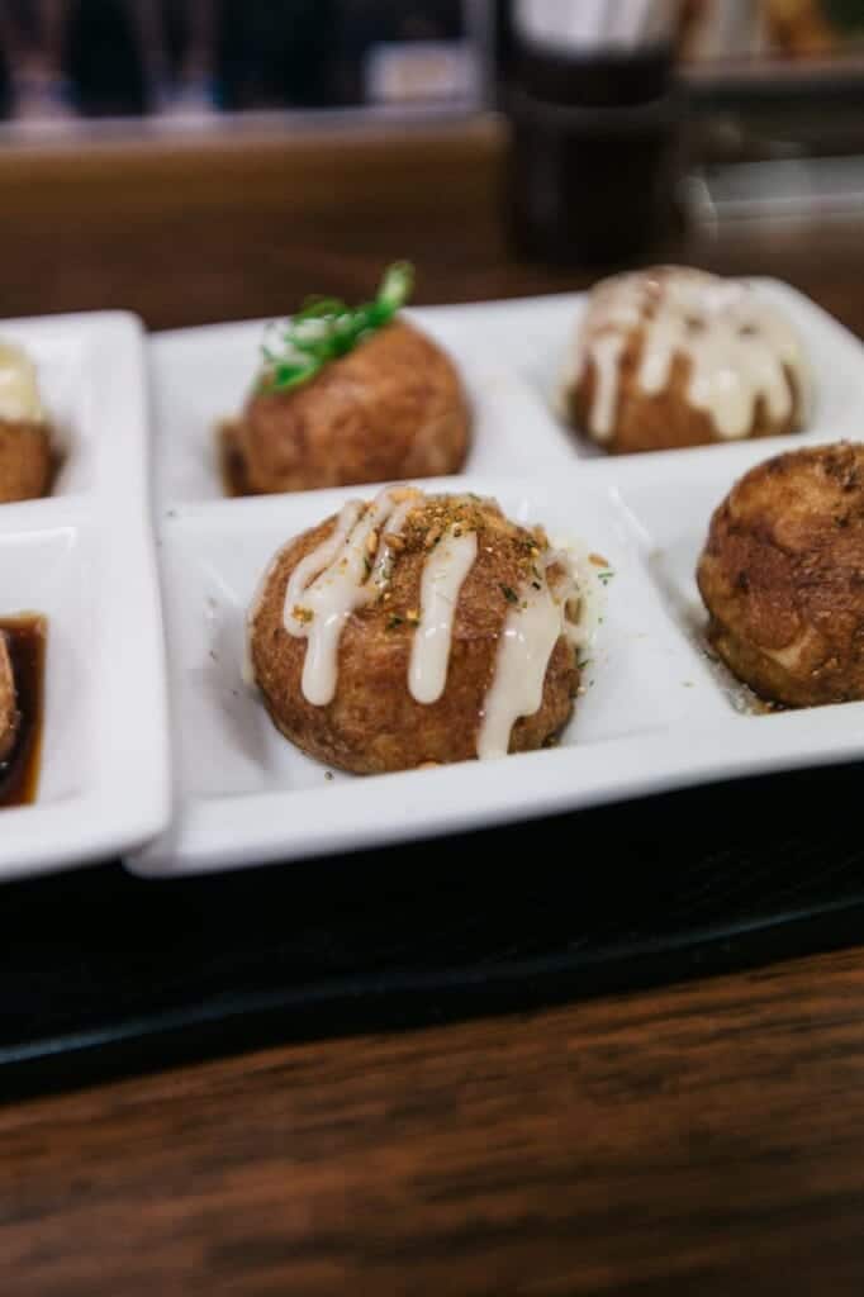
The white mayonnaise drizzle @ (697, 333) and the fried dough ball @ (392, 630): which is further from the camera? Answer: the white mayonnaise drizzle
The spot at pixel (827, 865) and the green onion garnish: which is further from the camera? Answer: the green onion garnish
The spot at pixel (564, 484) and the spot at pixel (702, 918): which is further from the camera? Answer: the spot at pixel (564, 484)
Is the spot at pixel (521, 579) in excess of 60 cm from the lens? Answer yes or no. Answer: no
Straight-line distance, the fried dough ball @ (392, 630) to the green onion garnish @ (328, 331)? Answer: 7.4 cm
Estimate how far the spot at pixel (564, 484) lies from the spot at pixel (827, 865) in the physical scene. Answer: 7.2 cm
